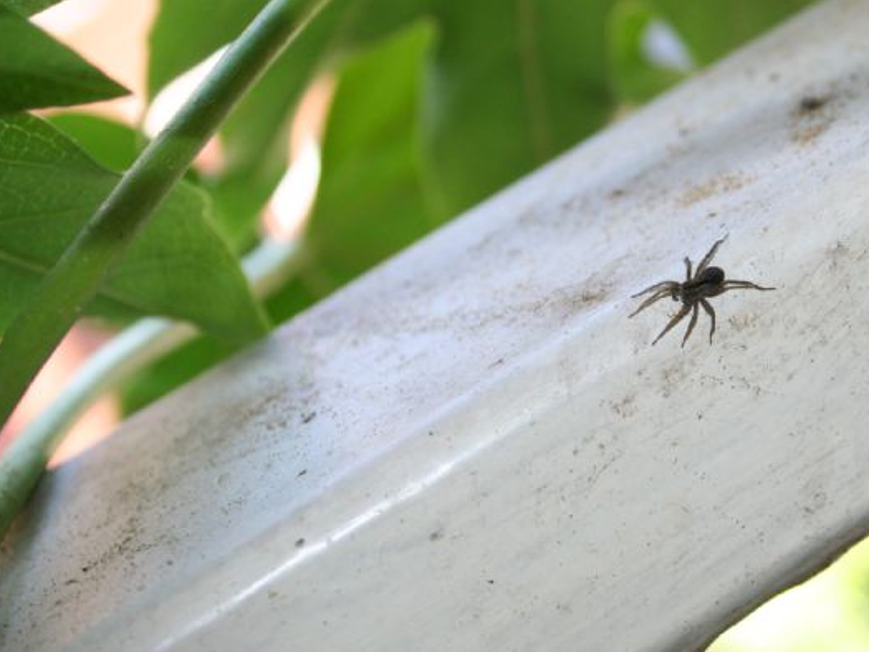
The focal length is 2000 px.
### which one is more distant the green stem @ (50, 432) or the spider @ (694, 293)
the green stem

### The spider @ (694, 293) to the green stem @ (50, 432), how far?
0.083 m

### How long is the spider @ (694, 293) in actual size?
0.014 m

